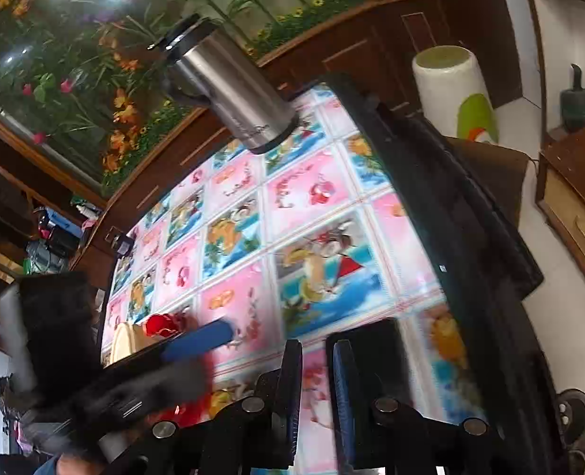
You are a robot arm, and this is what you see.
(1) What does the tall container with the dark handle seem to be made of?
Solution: It seems to be made of shiny metal, probably stainless steel.
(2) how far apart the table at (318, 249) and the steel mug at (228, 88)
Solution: 13.1 inches.
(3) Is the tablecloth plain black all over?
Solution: No, it has colorful patterned squares.
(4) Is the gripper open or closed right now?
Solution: It looks open, with a gap between its two dark fingers.
